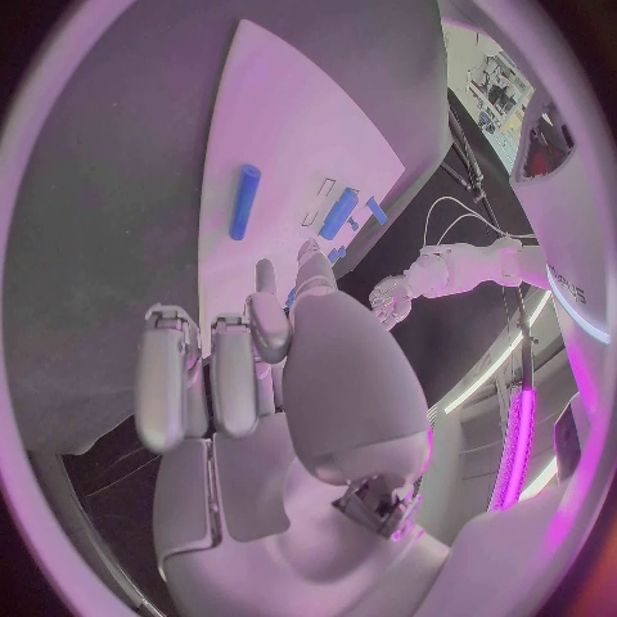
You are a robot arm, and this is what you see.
Quick one: depth of the spot at pixel (296, 147) in inches? Format: JSON
Answer: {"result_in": 4.6}
Which lies at a shorter distance from the camera: the spot at pixel (442, 432) or the spot at pixel (428, 174)? Format: JSON
Answer: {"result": "spot at pixel (428, 174)"}
How far is it from the spot at pixel (221, 208) over to the spot at pixel (246, 136) in inches? Format: JSON
Answer: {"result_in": 1.9}
